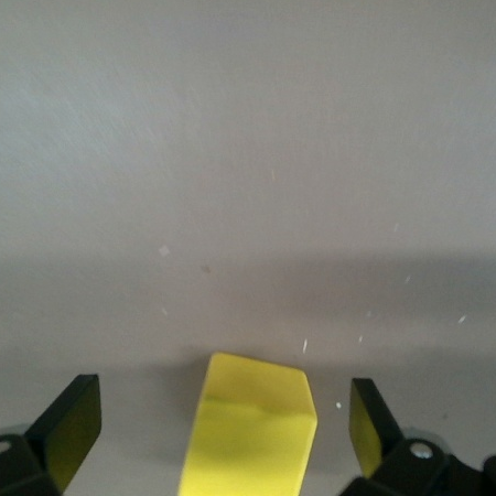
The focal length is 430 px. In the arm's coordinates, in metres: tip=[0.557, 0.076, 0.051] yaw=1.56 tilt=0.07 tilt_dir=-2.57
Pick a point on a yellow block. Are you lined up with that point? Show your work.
Yellow block: pixel (256, 418)
Where the gripper would land: (239, 342)
Error right in the image ~ 0.010 m
Error up in the image ~ -0.017 m
Image right, in the arm's axes = (cos(yaw), sin(yaw)) = (cos(1.56), sin(1.56)) = (0.011, 1.000)
Image up, in the arm's axes = (-sin(yaw), cos(yaw)) = (-1.000, 0.011)
Move = error right * image right + error up * image up = 0.010 * (0.011, 1.000) + (-0.017) * (-1.000, 0.011) = (0.017, 0.010) m
Goal = tip + move = (0.557, 0.076) + (0.017, 0.010) = (0.574, 0.086) m
Distance to move = sqrt(0.017**2 + 0.010**2) = 0.01972 m
Lined up (within 0.02 m)? 0.01972 < 0.02, so yes
